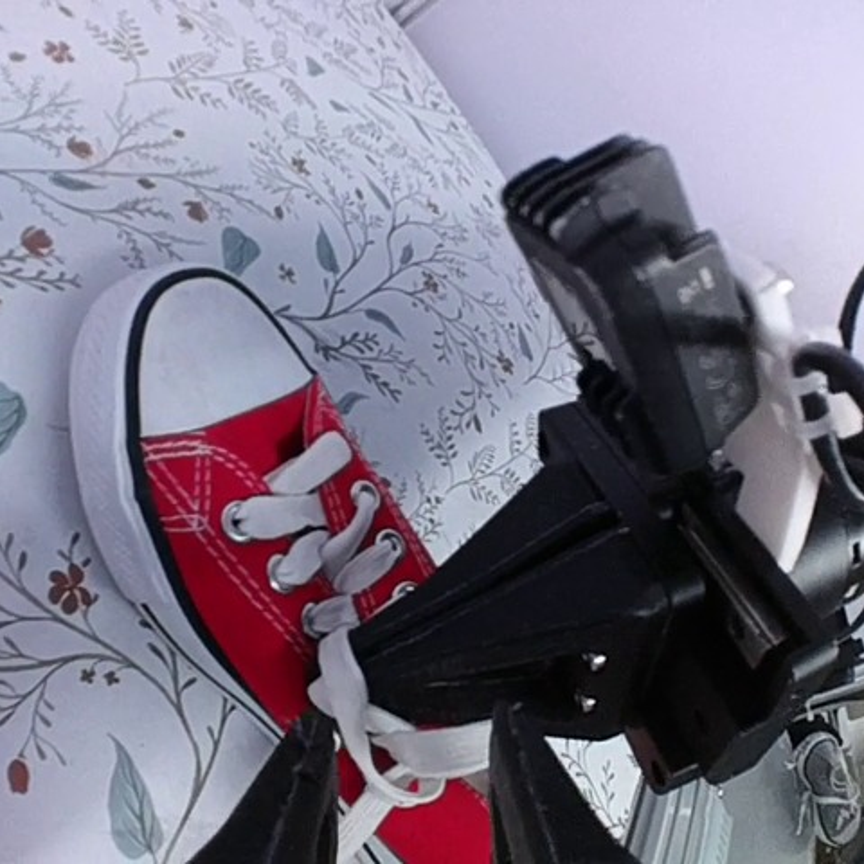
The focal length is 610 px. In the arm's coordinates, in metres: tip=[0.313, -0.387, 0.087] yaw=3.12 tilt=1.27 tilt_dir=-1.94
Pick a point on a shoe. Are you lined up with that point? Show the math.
Shoe: pixel (256, 539)
Spot straight below the gripper: (178, 753)
Gap right in the picture ≈ -0.010 m, ignoring height (the point only appears right of the landing spot because of the viewpoint)
Gap up in the picture ≈ 0.048 m
Picture right, in the arm's axes = (cos(yaw), sin(yaw)) = (cos(3.12), sin(3.12)) = (-1.000, 0.022)
Picture up, in the arm's axes = (-sin(yaw), cos(yaw)) = (-0.022, -1.000)
Move = gap right * picture right + gap up * picture up = -0.010 * (-1.000, 0.022) + 0.048 * (-0.022, -1.000) = (0.009, -0.048) m
Goal = tip + move = (0.313, -0.387) + (0.009, -0.048) = (0.322, -0.435) m
Length of the move = sqrt(0.009^2 + (-0.048)^2) = 0.049 m
Lined up (within 0.02 m)? 0.049 >= 0.02, so no
